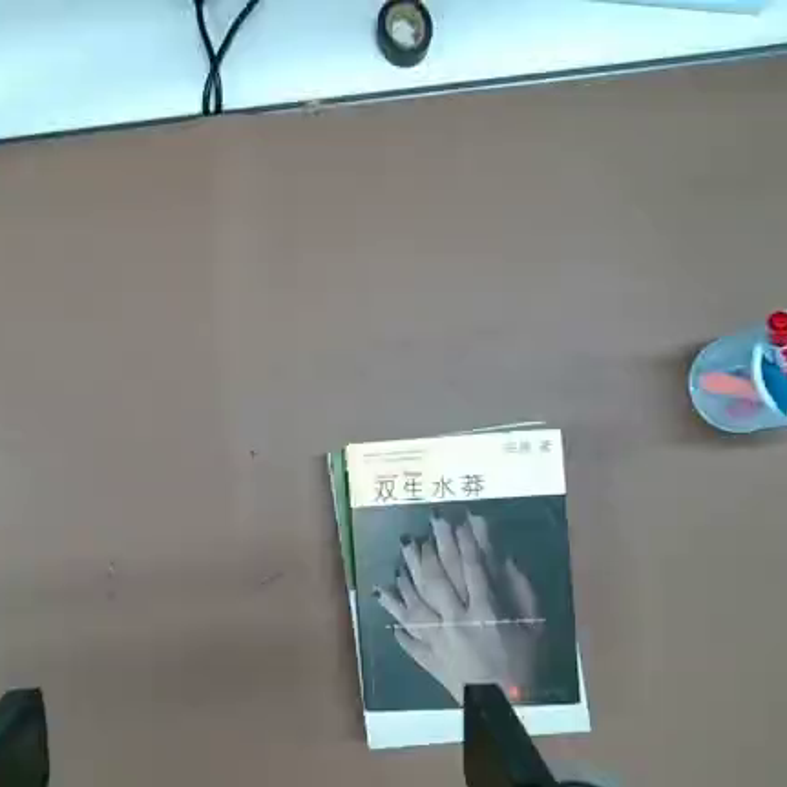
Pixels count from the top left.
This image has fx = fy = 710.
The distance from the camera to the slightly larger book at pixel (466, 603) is 0.55 m.
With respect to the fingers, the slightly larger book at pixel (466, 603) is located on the right.
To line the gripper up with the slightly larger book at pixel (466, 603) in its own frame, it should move 0.14 m to the right and 0.12 m down.
